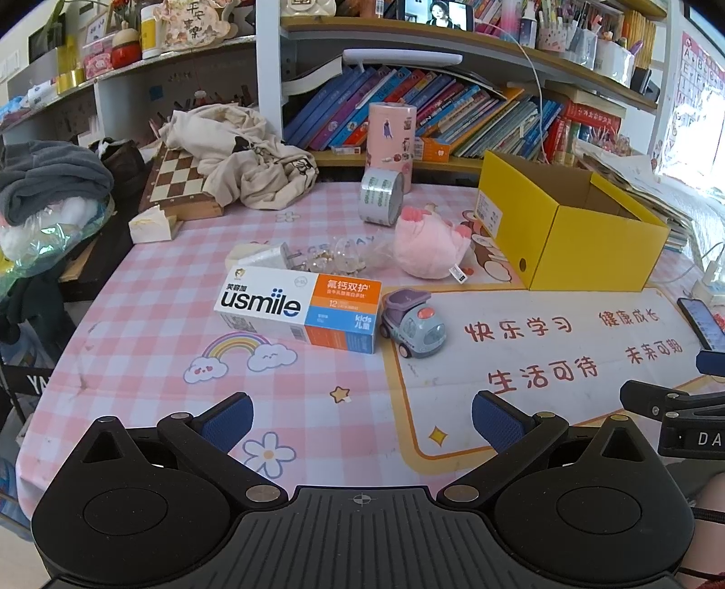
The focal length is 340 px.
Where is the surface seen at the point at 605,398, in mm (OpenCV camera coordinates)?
(237, 83, 266)

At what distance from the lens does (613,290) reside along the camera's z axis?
39.6 cm

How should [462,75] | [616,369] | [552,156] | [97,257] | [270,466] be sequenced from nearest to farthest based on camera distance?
[270,466]
[616,369]
[97,257]
[462,75]
[552,156]

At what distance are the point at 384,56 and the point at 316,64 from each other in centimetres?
30.3

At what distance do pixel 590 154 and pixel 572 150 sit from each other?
12.8cm

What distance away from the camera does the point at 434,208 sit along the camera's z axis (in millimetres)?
547

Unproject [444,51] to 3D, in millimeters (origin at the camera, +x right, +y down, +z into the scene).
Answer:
(185, -607, 597)

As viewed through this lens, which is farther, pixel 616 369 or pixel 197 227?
pixel 197 227

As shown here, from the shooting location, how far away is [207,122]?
0.436 m

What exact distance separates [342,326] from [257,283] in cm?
9.0

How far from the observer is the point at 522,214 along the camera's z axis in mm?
384

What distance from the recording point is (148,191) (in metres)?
0.458

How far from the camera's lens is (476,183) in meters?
0.667

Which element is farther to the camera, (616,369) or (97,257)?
(97,257)

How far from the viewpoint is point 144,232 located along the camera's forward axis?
43.3 cm

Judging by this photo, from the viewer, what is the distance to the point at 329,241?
1.462 ft

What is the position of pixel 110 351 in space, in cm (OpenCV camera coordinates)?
(-26.8, 4.0, 28.3)

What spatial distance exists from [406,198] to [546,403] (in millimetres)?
427

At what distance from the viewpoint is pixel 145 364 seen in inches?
10.84

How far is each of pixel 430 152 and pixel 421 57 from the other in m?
0.203

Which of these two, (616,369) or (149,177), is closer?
(616,369)

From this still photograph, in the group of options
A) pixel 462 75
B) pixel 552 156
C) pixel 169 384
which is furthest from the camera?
pixel 552 156

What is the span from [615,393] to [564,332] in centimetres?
9.3
